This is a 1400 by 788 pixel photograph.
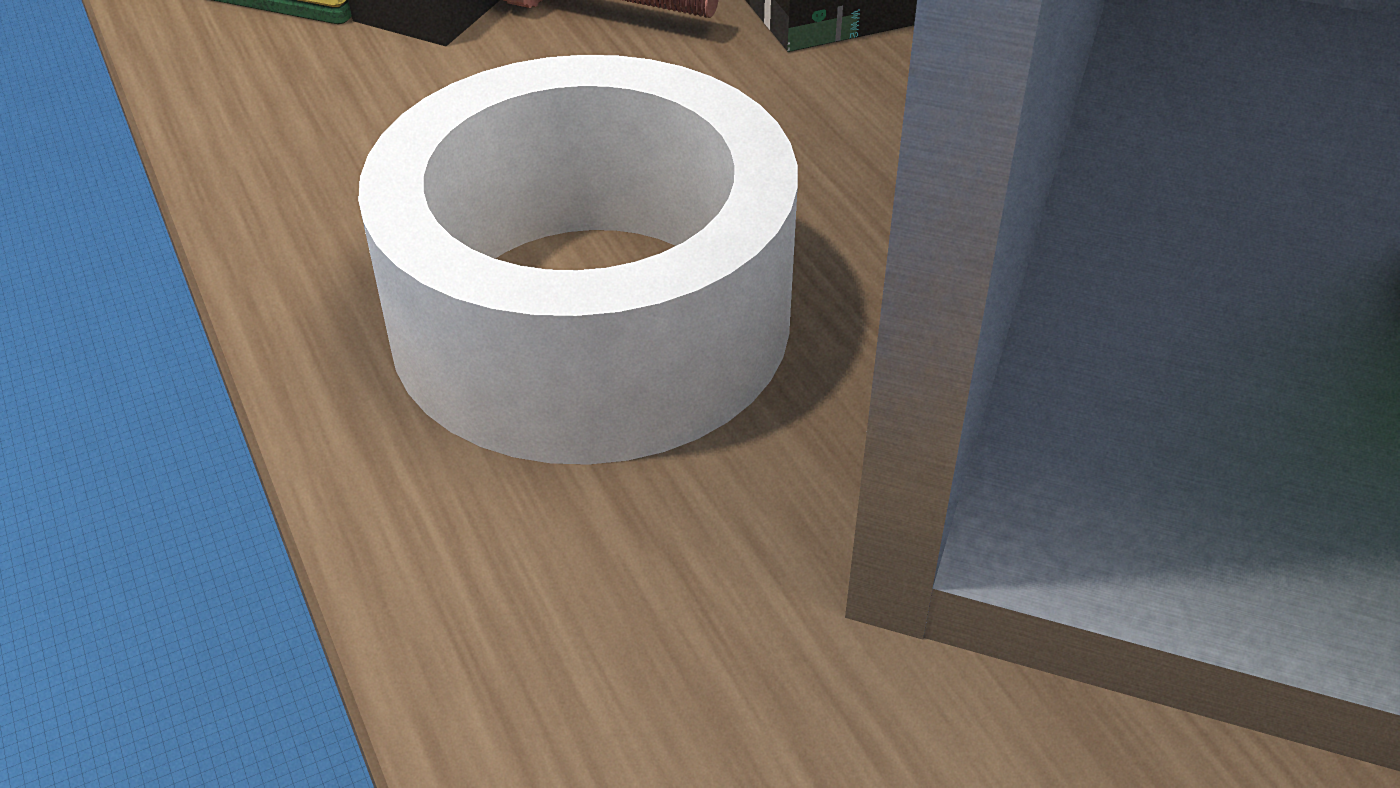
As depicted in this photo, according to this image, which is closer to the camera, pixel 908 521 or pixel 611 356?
pixel 908 521

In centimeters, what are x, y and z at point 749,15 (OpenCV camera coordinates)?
(1.7, -13.2, 48.8)

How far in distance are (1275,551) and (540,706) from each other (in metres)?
0.16

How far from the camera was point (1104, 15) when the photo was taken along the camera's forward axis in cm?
45.4

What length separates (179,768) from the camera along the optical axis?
38.18 inches

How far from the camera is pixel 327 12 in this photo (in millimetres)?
482

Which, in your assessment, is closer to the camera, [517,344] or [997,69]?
[997,69]

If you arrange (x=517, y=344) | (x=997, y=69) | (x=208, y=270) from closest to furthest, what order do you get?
(x=997, y=69)
(x=517, y=344)
(x=208, y=270)

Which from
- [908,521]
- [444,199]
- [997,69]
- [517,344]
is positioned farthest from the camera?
[444,199]

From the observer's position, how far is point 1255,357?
0.34m

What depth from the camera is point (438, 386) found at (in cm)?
33.6

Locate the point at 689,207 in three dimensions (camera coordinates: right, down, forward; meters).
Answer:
(-0.003, -0.051, 0.384)

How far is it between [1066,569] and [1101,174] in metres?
0.14

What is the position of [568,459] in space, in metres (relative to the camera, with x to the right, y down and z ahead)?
(-0.032, 0.016, 0.337)

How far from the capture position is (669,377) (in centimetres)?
32.4

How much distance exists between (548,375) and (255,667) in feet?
2.61

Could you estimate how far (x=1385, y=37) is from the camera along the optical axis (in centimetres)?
44.4

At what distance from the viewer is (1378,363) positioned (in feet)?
1.11

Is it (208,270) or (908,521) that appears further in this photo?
(208,270)

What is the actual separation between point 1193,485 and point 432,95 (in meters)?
0.21

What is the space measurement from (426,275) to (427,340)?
0.062 feet

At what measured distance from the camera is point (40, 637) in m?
1.05

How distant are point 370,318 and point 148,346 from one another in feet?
3.25
